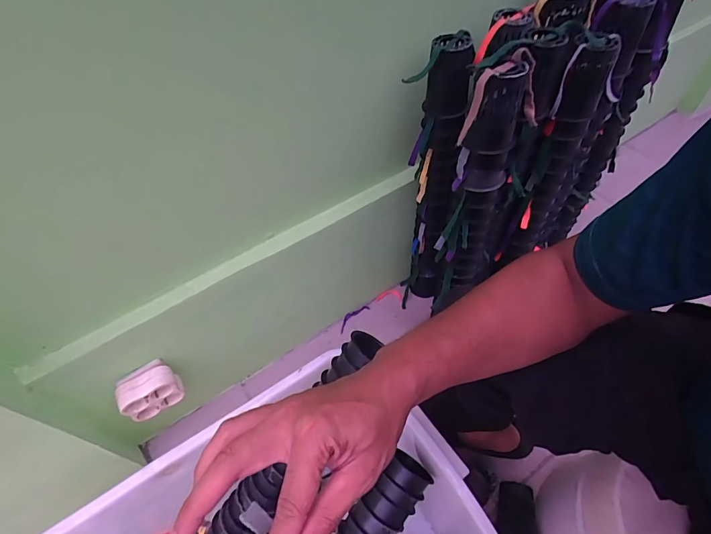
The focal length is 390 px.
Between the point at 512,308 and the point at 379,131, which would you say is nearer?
the point at 512,308

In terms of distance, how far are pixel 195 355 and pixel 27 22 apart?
590 millimetres

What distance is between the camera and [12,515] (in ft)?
2.03

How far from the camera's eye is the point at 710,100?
4.428ft

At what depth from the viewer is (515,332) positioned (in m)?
0.34

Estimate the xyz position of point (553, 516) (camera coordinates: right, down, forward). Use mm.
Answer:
(328, 415, 650)

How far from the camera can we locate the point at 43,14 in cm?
37.1

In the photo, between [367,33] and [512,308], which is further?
[367,33]

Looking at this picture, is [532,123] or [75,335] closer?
[532,123]

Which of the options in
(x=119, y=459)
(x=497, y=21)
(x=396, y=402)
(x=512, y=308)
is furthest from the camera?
(x=119, y=459)

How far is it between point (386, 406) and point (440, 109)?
571mm

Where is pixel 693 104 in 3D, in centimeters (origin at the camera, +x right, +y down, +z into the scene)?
(117.6, -56.4, 136.3)

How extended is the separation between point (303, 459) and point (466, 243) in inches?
20.11

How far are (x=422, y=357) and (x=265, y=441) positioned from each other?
0.13m

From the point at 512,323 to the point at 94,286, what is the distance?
62.3cm

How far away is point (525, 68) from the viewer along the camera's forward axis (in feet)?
1.61

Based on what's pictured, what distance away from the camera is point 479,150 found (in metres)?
0.55

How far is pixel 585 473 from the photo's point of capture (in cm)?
57.7

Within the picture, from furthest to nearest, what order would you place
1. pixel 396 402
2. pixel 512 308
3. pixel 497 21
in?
pixel 497 21 → pixel 512 308 → pixel 396 402

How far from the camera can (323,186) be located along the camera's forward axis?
750 mm

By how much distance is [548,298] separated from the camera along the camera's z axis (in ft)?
1.13

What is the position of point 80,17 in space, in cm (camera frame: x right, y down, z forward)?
(-26.4, -23.9, 37.5)

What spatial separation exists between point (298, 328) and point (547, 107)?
2.204 ft
